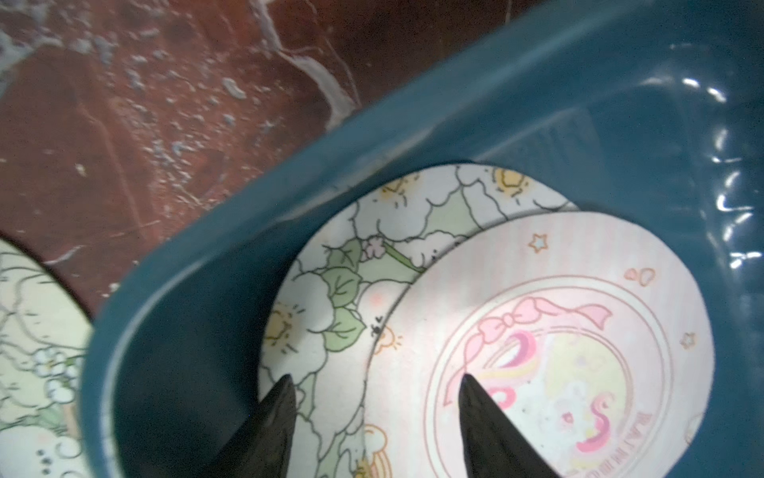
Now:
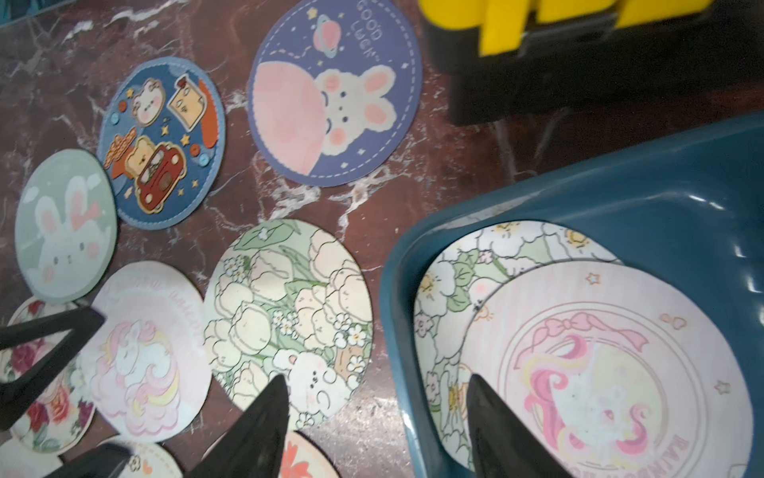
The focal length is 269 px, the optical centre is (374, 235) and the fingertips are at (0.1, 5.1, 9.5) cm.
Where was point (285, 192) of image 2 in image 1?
out of view
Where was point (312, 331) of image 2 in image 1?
[2, 393]
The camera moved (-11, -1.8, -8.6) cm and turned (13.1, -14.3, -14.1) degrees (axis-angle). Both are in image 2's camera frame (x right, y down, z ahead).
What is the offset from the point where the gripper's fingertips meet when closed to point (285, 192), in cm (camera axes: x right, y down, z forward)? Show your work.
Same point in image 1: out of view, so can't triangulate
Depth: about 26.5 cm
Right of the camera: about -8.8 cm
Down from the camera: about -3.9 cm
From the fingertips = (right, down, depth) - fingertips = (-8.8, -3.9, 26.5) - (0.1, 5.1, 9.5) = (-8.9, -9.0, 17.0) cm
Would closing now pinch that exact spot? no
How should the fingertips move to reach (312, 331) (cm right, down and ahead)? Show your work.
Same point in image 1: (2, 393)
Lens distortion: small
With the camera's turn undone = (2, 393) rotated by (-13.1, 14.3, 14.1) degrees = (97, 350)
Parallax in x = 97 - 312 = -215 px
Pixels from centre = 97 - 374 = -277 px
Depth = (focal length * move right - pixels from centre * move ahead) / parallax = (269 * (-11) - (-277) * (-8.6)) / (-215) = (-2959 - 2382.2) / (-215) = -5341.2 / (-215) = 24.8 cm
Right of the camera: about -5.8 cm
Down from the camera: about 8.3 cm
From the fingertips = (right, down, depth) - fingertips = (-5.8, 8.3, 24.8) - (0.1, 5.1, 9.5) = (-5.9, 3.2, 15.3) cm
Would closing now pinch that exact spot? no
